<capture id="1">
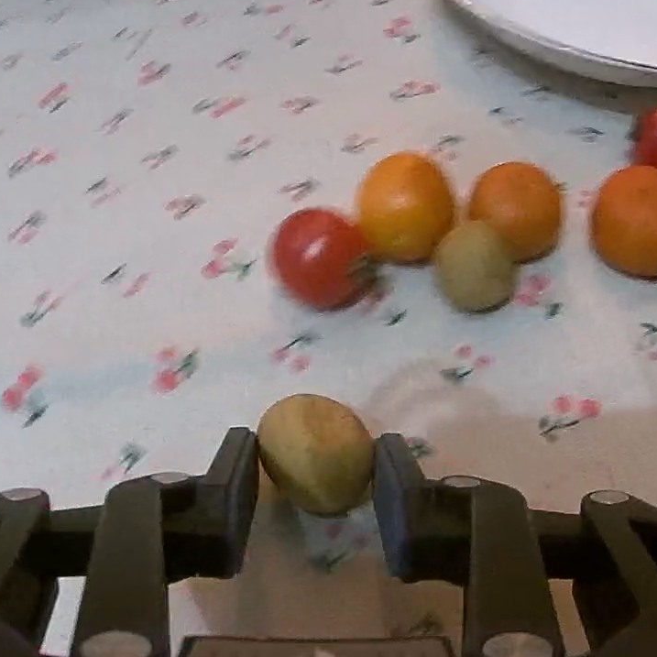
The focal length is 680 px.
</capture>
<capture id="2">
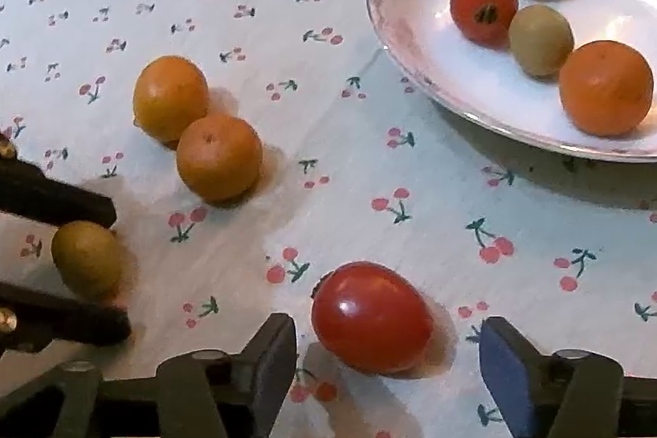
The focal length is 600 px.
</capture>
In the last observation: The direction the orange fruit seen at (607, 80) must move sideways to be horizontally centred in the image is left.
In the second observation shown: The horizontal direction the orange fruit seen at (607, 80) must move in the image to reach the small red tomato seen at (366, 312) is left.
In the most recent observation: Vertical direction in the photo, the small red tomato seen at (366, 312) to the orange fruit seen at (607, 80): up.
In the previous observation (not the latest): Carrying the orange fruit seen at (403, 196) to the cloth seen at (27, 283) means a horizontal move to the left in the frame.
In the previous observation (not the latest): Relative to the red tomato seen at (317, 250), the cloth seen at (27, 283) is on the left in the image.
